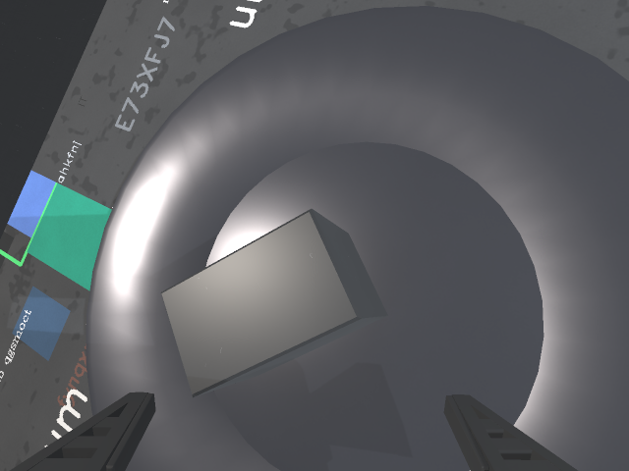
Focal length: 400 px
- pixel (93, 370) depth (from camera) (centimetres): 17
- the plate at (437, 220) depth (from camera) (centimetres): 14
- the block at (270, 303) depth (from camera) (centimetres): 11
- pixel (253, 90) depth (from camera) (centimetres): 17
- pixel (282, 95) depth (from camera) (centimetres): 16
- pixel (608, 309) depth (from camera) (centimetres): 12
